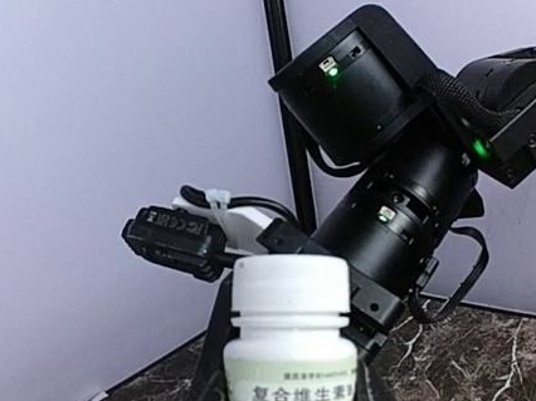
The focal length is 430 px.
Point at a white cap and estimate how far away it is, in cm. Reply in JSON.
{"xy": [276, 283], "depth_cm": 8.2}
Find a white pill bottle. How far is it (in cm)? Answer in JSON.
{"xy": [290, 365], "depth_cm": 7.6}
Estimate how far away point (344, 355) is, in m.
0.080
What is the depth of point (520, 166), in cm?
19.3
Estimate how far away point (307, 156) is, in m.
0.929
